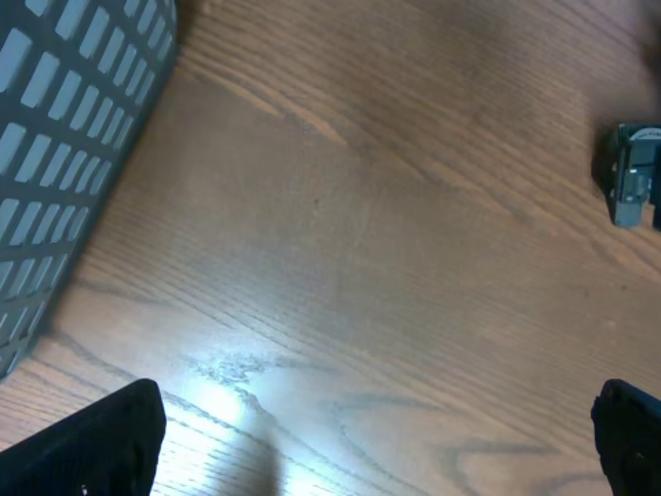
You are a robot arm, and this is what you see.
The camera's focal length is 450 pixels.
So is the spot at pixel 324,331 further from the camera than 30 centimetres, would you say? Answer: Yes
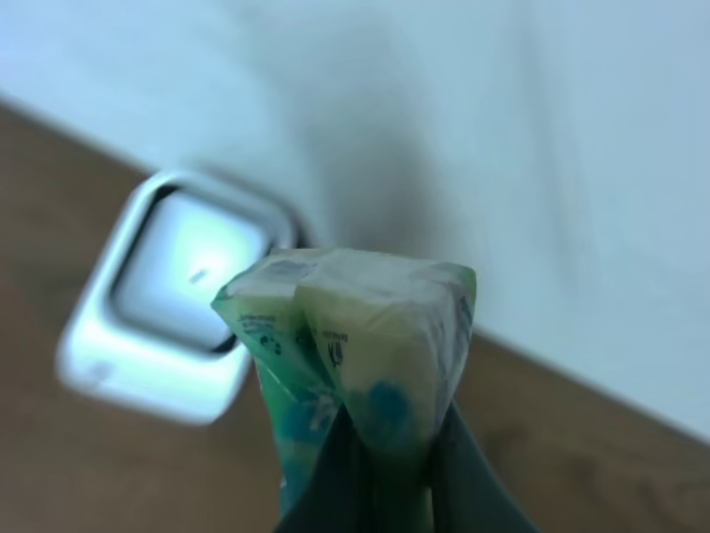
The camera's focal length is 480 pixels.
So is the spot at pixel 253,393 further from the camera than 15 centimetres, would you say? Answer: Yes
